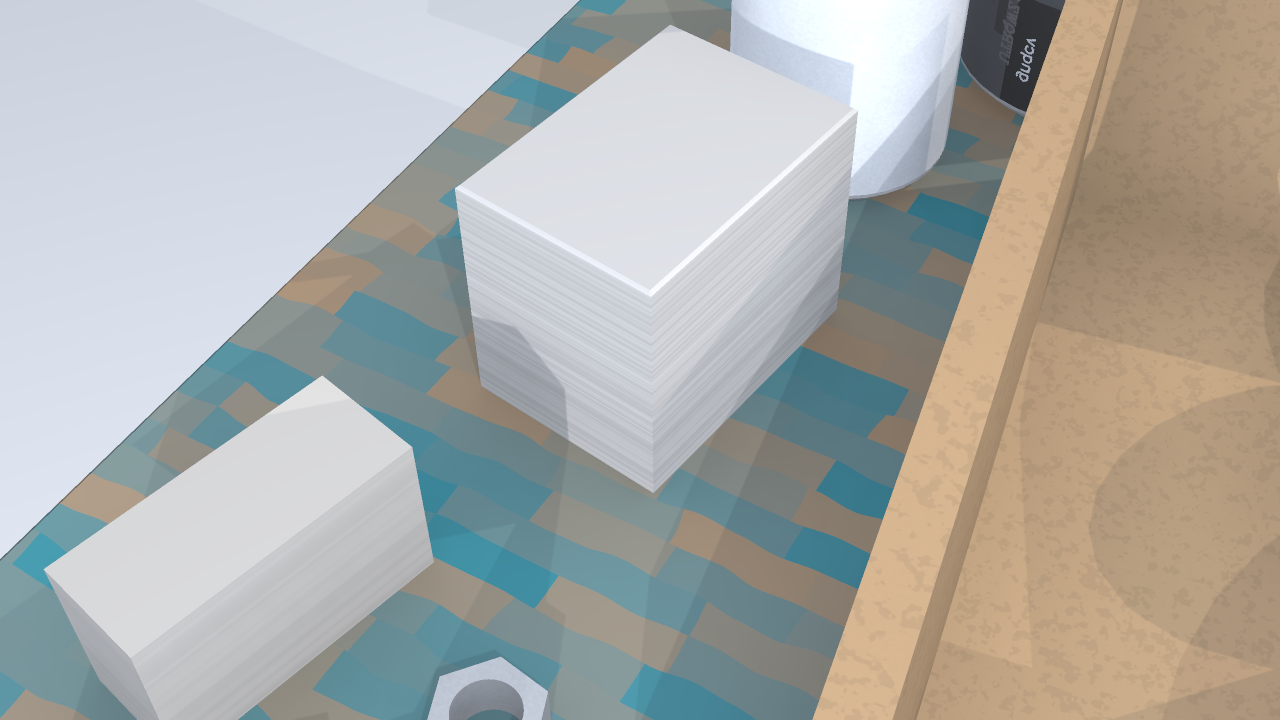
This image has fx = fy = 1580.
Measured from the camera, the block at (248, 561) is 26.2 centimetres away.
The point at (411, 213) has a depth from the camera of 37.1 centimetres.
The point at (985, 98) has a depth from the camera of 39.7 centimetres.
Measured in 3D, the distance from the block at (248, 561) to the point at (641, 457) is 8.1 centimetres.
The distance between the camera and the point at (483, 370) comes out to 32.8 centimetres.
